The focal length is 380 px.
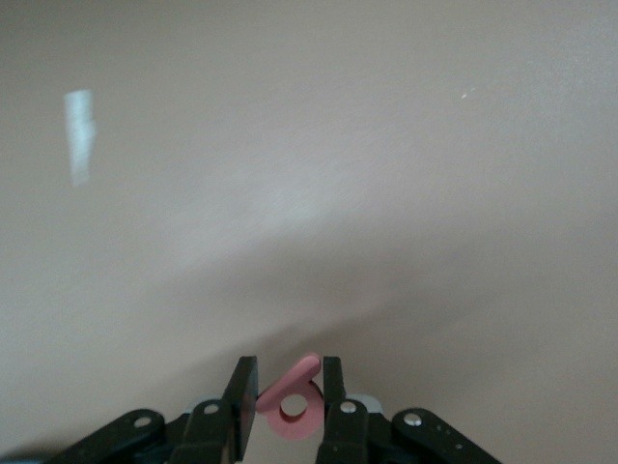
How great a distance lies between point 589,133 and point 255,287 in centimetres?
22.1

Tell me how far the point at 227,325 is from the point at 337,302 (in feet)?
0.218

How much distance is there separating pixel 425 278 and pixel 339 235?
0.188ft

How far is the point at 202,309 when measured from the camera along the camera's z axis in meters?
0.221

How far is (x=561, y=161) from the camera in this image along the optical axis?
224mm

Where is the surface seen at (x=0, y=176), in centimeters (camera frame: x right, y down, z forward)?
(-18.3, -3.5, 21.8)

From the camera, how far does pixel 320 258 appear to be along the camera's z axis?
0.728ft

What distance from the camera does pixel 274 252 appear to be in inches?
8.71

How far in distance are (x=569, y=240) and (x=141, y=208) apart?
25.6cm

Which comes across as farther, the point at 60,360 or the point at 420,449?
the point at 60,360

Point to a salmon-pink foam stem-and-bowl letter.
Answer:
[291, 405]

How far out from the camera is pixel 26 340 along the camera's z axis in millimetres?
219

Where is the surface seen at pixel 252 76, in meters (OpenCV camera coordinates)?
(-0.035, -0.094, 0.220)

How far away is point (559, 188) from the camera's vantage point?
22.4cm

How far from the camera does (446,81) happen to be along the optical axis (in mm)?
222

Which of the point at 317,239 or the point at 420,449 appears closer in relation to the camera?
the point at 420,449

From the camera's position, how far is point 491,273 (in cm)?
22.3
